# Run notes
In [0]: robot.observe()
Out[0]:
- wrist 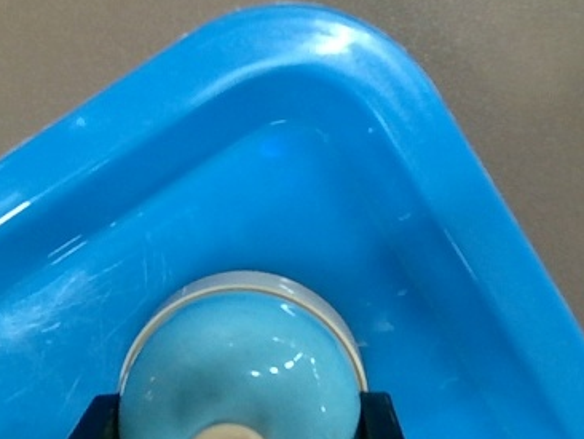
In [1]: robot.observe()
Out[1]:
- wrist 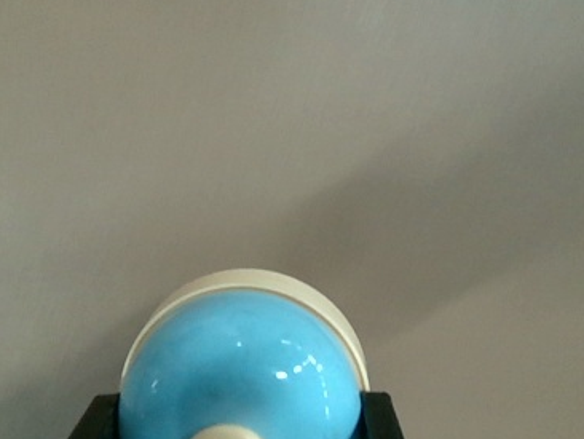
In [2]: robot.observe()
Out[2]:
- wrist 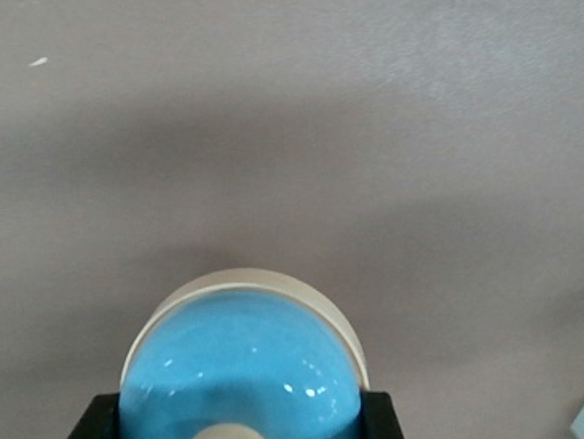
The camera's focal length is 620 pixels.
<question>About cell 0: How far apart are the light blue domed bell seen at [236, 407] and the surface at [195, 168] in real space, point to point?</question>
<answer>62 millimeters</answer>
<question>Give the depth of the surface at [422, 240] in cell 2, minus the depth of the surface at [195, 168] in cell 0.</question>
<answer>68 millimeters</answer>
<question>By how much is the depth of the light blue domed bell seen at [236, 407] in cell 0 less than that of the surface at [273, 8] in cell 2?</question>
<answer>84 millimeters</answer>
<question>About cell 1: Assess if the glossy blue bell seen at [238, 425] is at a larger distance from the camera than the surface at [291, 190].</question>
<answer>No</answer>
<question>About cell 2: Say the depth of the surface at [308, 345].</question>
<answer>142 millimeters</answer>
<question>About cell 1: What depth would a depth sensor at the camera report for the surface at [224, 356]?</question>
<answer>135 millimeters</answer>
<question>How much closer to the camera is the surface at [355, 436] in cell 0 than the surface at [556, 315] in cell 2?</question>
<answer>89 millimeters</answer>
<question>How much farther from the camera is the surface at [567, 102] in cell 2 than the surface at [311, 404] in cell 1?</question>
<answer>81 millimeters</answer>
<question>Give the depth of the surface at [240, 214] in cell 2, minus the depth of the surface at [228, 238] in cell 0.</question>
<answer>64 millimeters</answer>
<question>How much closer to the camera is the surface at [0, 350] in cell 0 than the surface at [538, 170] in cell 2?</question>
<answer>53 millimeters</answer>
